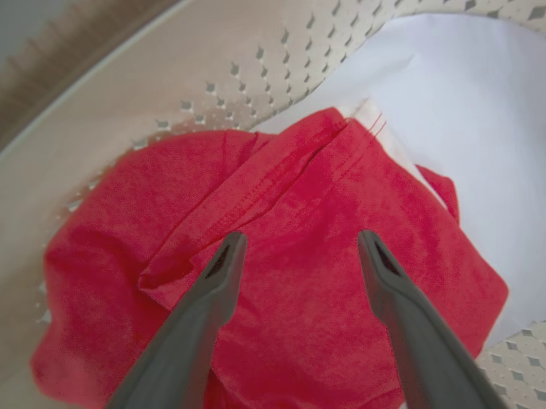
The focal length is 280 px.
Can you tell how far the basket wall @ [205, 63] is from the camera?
approx. 12.4 cm

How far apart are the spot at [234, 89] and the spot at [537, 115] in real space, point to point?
approx. 16.8 cm

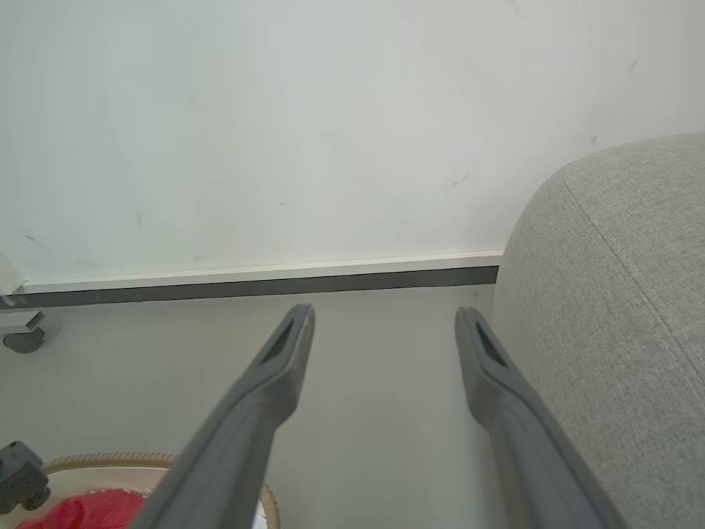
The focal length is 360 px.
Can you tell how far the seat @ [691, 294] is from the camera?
approx. 14.7 cm

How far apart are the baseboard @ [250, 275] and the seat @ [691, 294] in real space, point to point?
approx. 67.2 cm

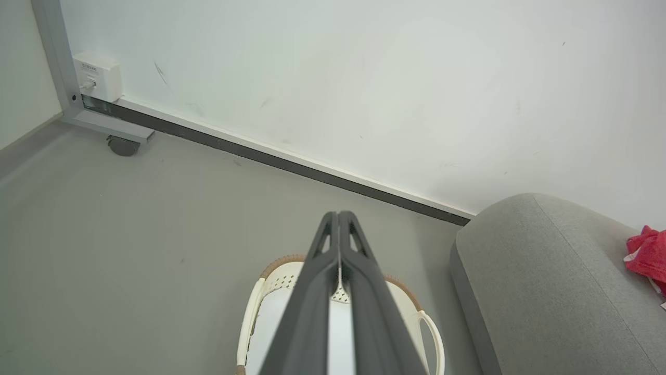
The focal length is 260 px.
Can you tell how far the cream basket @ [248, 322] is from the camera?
approx. 31.5 cm

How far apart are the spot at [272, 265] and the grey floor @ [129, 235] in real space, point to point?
approx. 33.4 cm

